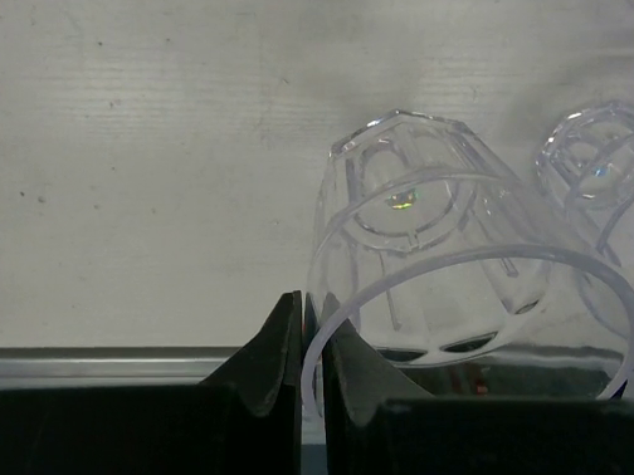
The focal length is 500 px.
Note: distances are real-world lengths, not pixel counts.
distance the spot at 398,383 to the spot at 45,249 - 281 millimetres
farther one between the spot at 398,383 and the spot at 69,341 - the spot at 69,341
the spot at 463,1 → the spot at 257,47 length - 99 millimetres
